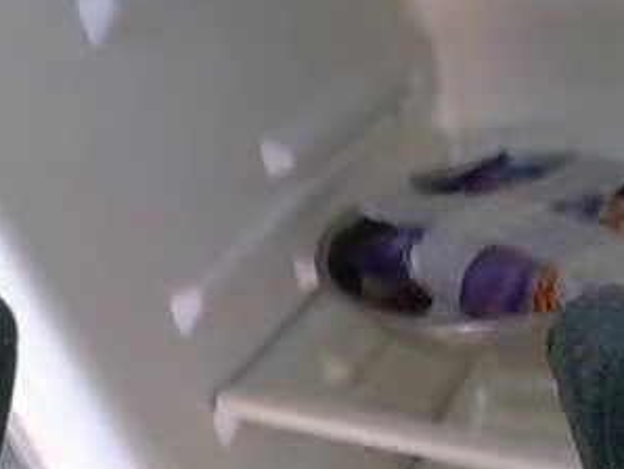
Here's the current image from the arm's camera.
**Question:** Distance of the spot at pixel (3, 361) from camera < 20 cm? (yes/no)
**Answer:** yes

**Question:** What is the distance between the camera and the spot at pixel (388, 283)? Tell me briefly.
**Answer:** Somewhere near 37.8 cm.

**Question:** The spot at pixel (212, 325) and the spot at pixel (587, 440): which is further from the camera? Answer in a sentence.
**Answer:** The spot at pixel (212, 325) is further.

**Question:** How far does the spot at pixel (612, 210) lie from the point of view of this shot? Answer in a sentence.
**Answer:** I'd estimate 36.1 cm.

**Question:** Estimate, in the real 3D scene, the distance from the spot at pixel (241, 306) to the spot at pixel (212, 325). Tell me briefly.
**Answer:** Estimated: 1.9 cm.

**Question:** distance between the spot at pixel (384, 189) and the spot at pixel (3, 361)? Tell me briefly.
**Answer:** Just about 37.0 cm.

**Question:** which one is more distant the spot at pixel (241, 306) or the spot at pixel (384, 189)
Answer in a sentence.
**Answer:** The spot at pixel (384, 189) is deeper.

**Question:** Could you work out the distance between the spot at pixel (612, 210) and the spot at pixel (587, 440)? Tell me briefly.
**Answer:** About 28.3 cm, straight-line.

